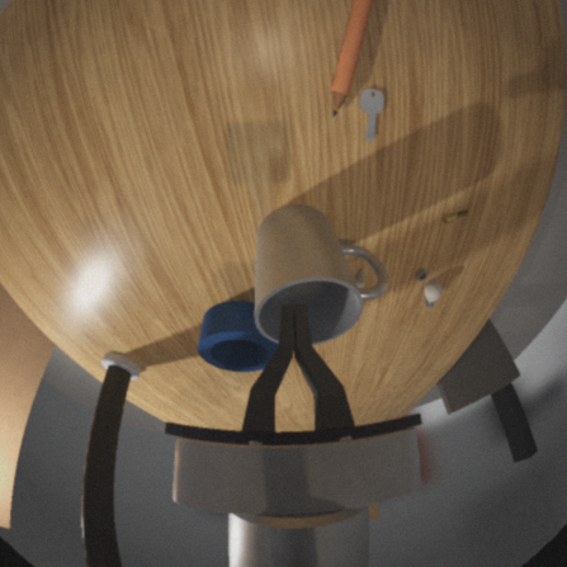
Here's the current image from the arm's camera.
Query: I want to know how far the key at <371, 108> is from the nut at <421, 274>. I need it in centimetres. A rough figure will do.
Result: 23
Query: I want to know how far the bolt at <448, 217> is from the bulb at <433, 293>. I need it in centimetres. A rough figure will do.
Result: 11
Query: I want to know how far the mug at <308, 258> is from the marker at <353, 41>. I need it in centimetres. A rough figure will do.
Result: 17
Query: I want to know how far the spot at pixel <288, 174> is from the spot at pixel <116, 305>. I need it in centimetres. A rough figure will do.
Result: 30
